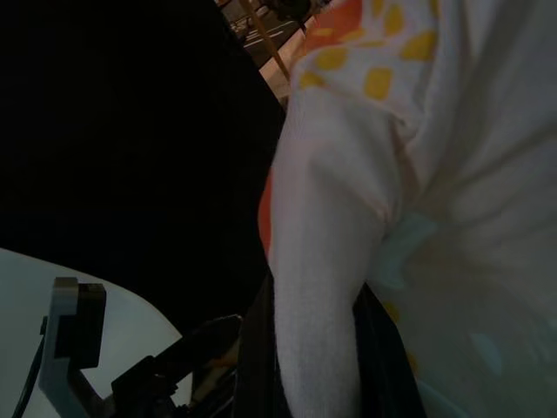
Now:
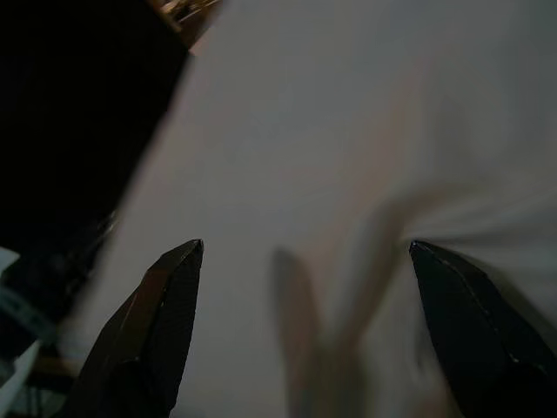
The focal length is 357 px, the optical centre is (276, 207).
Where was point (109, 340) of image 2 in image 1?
on the gripper
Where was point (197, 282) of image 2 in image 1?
on the gripper
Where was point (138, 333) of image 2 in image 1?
on the gripper
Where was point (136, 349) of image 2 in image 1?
on the gripper
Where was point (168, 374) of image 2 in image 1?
on the gripper
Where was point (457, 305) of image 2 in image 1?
on the gripper
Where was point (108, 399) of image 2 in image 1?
on the gripper
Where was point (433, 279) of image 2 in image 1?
on the gripper
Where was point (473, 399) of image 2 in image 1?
on the gripper
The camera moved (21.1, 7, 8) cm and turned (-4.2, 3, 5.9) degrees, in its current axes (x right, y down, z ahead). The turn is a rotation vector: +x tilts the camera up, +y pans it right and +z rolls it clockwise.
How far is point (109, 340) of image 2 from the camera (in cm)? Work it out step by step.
Same point in image 1: it moves with the camera, so can't triangulate
Depth ≈ 7.0 cm
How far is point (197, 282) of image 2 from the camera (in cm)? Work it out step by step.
Same point in image 1: it moves with the camera, so can't triangulate
Depth ≈ 10.5 cm
